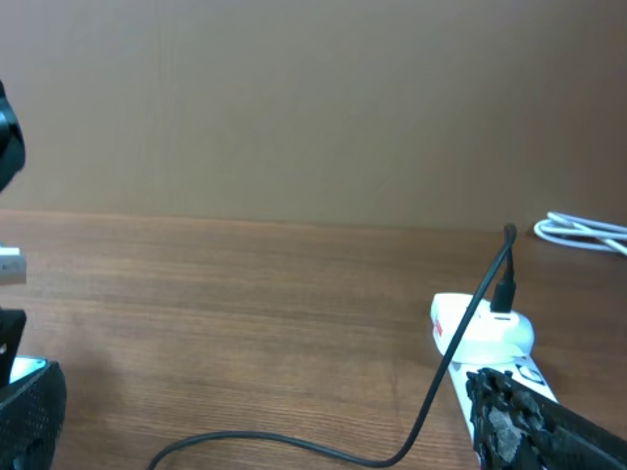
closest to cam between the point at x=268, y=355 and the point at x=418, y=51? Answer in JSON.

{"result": "point at x=268, y=355"}

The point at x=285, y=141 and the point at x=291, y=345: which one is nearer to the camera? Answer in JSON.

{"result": "point at x=291, y=345"}

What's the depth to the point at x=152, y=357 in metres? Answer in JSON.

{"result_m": 0.361}

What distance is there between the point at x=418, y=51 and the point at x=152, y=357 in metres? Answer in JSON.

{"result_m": 0.473}

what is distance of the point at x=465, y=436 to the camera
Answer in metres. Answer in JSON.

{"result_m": 0.316}

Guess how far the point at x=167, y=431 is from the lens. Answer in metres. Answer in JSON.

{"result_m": 0.294}

